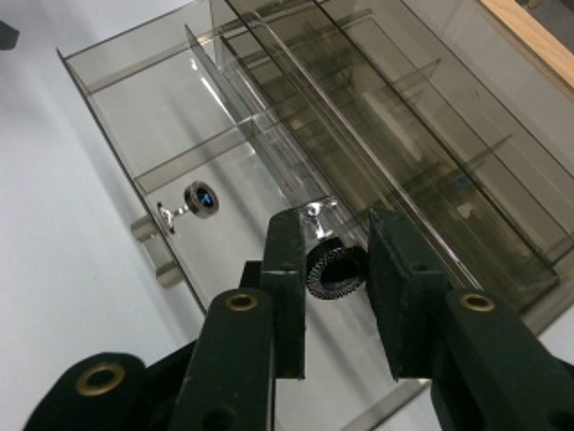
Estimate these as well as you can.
Is it the spot at pixel (x=142, y=27) or the spot at pixel (x=119, y=101) that's farther from the camera? -> spot at pixel (x=119, y=101)
distance from camera to the spot at pixel (x=34, y=105), in centimetres? Just the number. -> 29.3
What's the distance to the spot at pixel (x=228, y=273) from the camera position, in centimetres? Just the number. -> 25.3
Could you tell me how far apart the spot at pixel (x=165, y=146) and the spot at pixel (x=533, y=367) really are, in centimetres? Just the number. -> 27.3
how far past the spot at pixel (x=533, y=367) is the spot at pixel (x=165, y=146), depth-wise
Answer in centimetres. Just the number. -> 23.4
The spot at pixel (x=17, y=148) is how far from the camera, in centimetres? Just the number. -> 27.9
